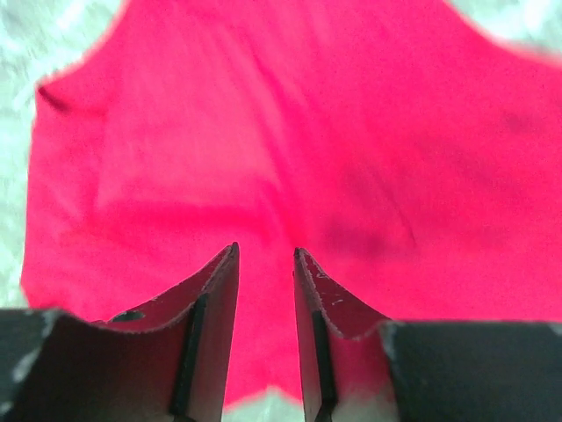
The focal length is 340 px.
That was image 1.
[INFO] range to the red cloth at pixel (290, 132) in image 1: 21.8 cm
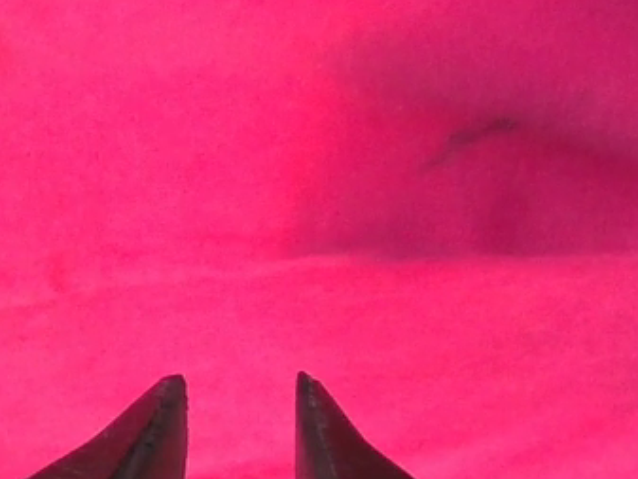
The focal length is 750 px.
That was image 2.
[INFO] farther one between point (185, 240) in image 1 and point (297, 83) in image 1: Point (185, 240) in image 1
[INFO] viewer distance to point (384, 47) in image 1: 19.9 cm
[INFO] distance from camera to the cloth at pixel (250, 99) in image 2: 16.5 cm
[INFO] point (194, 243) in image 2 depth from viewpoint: 17.9 cm
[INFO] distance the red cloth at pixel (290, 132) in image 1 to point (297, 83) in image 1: 3.0 cm
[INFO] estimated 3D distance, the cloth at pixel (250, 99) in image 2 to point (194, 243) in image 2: 3.8 cm
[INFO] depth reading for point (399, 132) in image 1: 21.2 cm
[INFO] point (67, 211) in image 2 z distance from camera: 17.5 cm
